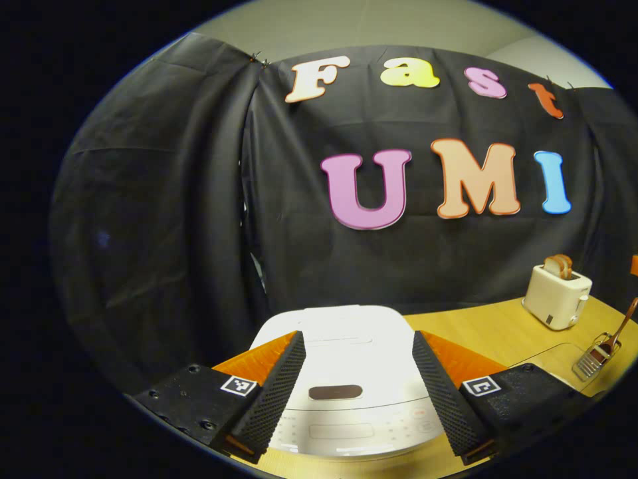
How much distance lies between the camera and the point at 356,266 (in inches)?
30.11

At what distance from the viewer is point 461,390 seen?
2.12 inches

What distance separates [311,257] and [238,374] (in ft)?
2.308

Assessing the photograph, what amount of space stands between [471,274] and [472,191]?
0.349 metres

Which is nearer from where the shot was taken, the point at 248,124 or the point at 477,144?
the point at 477,144

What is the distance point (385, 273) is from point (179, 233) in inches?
27.56

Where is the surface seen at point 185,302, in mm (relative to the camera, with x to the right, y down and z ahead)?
(-400, 198, 504)

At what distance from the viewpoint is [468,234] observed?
1.990 feet

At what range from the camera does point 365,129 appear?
0.674 m

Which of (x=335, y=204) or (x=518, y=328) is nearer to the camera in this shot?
(x=518, y=328)

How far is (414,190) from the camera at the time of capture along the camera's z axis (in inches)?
25.64

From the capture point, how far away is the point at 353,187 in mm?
726

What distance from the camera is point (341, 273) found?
789mm

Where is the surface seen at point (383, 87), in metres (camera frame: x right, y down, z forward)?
(0.215, -0.695, 0.614)

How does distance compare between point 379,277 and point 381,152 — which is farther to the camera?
point 379,277

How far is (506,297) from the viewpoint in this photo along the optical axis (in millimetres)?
567

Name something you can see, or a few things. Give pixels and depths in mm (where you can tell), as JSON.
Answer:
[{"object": "white rice cooker", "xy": [344, 362]}, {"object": "wooden table", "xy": [500, 329], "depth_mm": 370}, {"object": "dark button", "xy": [335, 391]}, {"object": "white toaster", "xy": [557, 296]}, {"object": "wooden spoon", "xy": [622, 322]}, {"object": "wire chopstick holder", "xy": [590, 362]}]

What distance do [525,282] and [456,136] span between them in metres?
0.713
